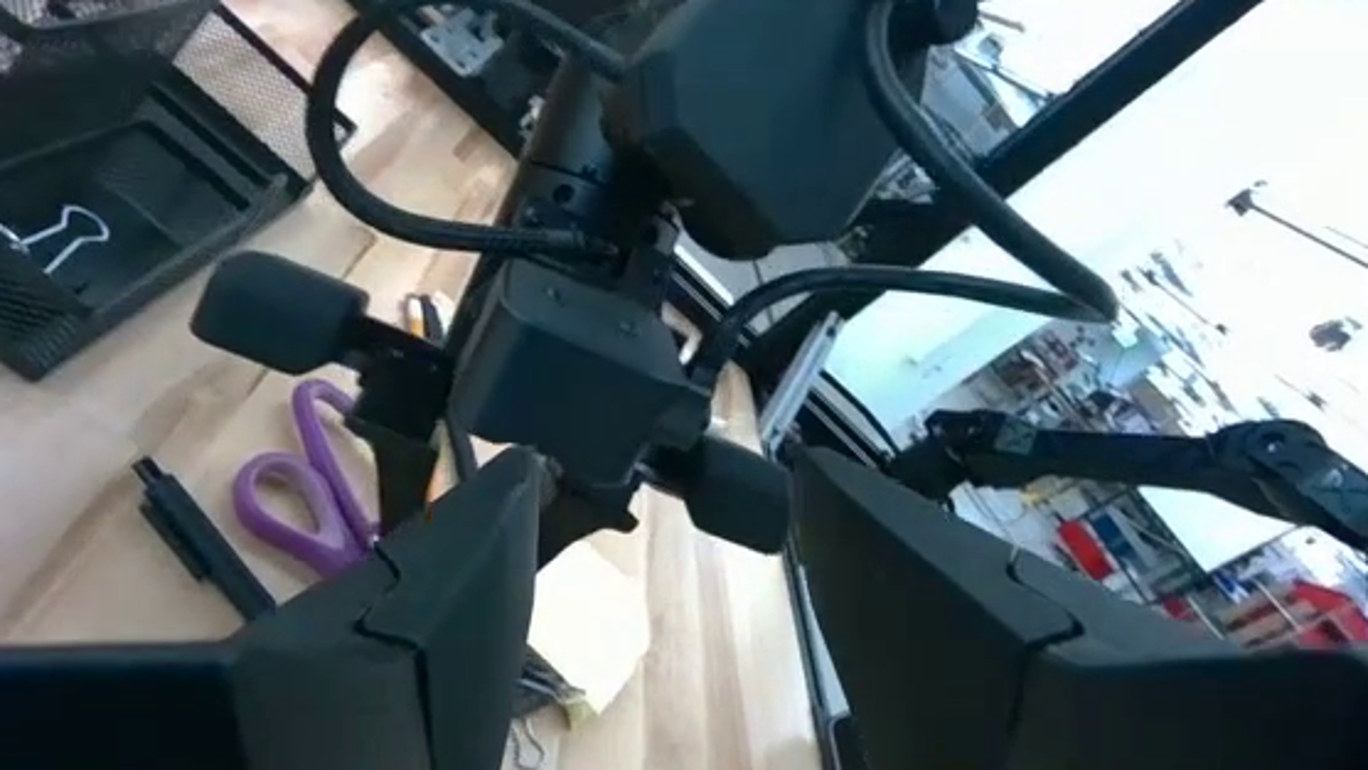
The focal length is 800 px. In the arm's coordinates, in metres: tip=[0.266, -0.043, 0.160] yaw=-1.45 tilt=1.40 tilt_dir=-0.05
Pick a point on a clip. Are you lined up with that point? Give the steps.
Clip: pixel (38, 237)
Spot straight below the gripper: below the image
Gap right in the image ≈ -0.115 m
Gap up in the image ≈ 0.169 m
Image right, in the arm's axes = (cos(yaw), sin(yaw)) = (cos(-1.45), sin(-1.45)) = (0.121, -0.993)
Image up, in the arm's axes = (-sin(yaw), cos(yaw)) = (0.993, 0.121)
Move = gap right * image right + gap up * image up = -0.115 * (0.121, -0.993) + 0.169 * (0.993, 0.121) = (0.154, 0.135) m
New position = tip + move = (0.266, -0.043) + (0.154, 0.135) = (0.420, 0.092) m
Distance to move = sqrt(0.154^2 + 0.135^2) = 0.205 m
Lined up (within 0.02 m)? 0.205 >= 0.02, so no
